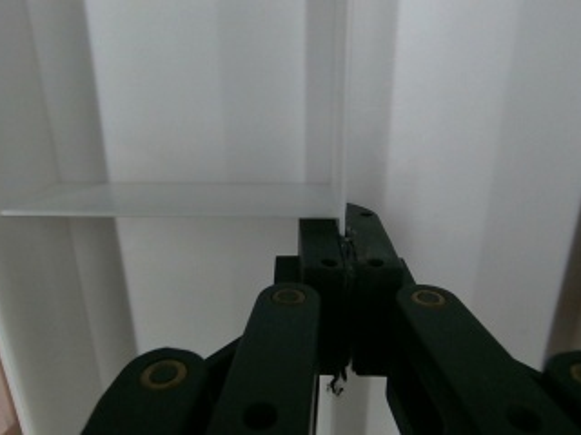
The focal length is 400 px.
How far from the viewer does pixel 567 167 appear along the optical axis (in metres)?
0.141

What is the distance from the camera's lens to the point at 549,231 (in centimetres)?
14.9

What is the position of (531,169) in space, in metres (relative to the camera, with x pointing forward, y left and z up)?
(0.142, -0.089, 0.018)

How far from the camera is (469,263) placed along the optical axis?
154 millimetres

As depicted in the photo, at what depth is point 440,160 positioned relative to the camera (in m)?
0.143

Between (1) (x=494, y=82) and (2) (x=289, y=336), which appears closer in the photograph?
(2) (x=289, y=336)

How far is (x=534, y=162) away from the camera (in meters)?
0.141

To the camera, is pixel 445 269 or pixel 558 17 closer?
pixel 558 17

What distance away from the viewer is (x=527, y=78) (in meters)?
0.133

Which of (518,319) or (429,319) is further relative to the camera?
(518,319)

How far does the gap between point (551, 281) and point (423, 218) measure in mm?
60

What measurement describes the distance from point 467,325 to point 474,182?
9.3 centimetres

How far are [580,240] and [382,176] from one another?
8.2 centimetres

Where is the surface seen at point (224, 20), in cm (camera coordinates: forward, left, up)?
(13.6, 2.3, 6.8)

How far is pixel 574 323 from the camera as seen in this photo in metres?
0.161

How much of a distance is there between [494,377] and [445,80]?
0.109 meters

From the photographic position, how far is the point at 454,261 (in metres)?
0.154

